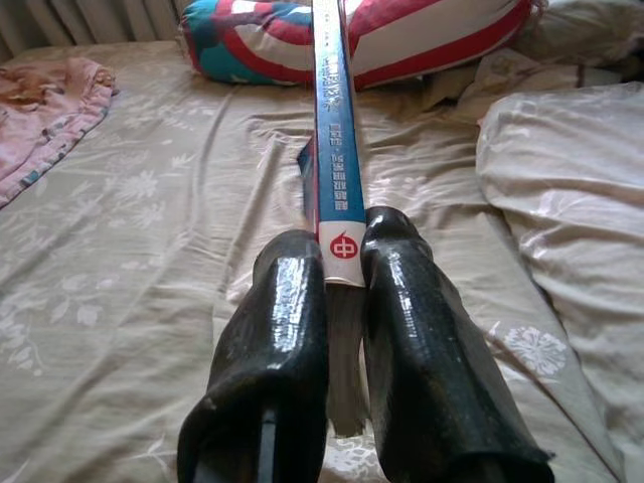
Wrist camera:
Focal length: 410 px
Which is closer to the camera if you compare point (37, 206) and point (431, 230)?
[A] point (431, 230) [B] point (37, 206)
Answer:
A
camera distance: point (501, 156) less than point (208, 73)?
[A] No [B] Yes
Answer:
B
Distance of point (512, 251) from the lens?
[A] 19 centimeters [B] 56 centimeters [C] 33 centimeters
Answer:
B
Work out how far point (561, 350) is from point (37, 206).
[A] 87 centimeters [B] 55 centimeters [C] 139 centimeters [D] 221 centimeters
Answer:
A
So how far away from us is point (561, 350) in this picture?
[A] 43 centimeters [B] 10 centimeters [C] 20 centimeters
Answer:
A
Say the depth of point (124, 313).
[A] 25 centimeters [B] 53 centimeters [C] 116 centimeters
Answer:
B
